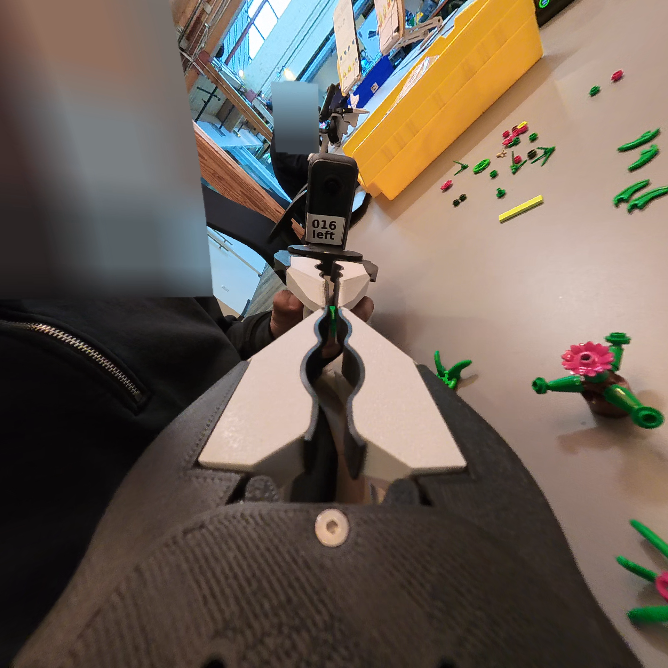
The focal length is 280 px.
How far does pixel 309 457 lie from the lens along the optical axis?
74 millimetres

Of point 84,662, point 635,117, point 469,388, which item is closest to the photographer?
point 84,662

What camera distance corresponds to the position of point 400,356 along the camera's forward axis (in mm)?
98

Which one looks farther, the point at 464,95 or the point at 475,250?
the point at 464,95

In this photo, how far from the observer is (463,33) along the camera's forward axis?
1.185 ft

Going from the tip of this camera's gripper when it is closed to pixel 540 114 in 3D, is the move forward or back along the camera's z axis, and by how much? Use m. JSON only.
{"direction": "forward", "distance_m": 0.151}

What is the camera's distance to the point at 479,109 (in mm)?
417

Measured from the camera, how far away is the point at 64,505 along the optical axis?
0.153m

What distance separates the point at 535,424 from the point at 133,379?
26.1 cm

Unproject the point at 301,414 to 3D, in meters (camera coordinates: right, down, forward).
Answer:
(-0.009, 0.022, 0.076)

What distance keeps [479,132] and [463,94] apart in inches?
2.54

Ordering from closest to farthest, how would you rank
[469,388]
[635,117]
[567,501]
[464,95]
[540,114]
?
1. [567,501]
2. [469,388]
3. [635,117]
4. [540,114]
5. [464,95]

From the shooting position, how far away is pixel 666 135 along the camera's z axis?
0.181m

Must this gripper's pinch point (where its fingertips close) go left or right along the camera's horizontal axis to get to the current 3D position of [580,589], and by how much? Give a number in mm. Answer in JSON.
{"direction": "right", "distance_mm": 41}

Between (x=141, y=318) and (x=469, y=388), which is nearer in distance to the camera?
(x=469, y=388)

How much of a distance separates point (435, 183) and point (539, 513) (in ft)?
1.431

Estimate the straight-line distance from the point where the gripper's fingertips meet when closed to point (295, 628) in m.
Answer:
0.126

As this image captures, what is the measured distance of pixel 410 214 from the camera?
398mm

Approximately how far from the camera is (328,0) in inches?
183.28

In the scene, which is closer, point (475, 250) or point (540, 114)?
point (475, 250)

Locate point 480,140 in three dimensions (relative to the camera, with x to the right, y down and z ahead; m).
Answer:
(0.197, -0.259, 0.376)

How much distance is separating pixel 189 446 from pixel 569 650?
0.245ft

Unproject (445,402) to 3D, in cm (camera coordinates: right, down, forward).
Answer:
(3.2, 1.9, 8.0)

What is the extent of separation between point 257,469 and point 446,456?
4.4cm

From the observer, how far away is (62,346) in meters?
0.184

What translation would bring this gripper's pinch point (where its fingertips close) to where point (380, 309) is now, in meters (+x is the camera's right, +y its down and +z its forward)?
(0.051, -0.012, 0.155)

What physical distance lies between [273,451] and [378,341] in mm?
56
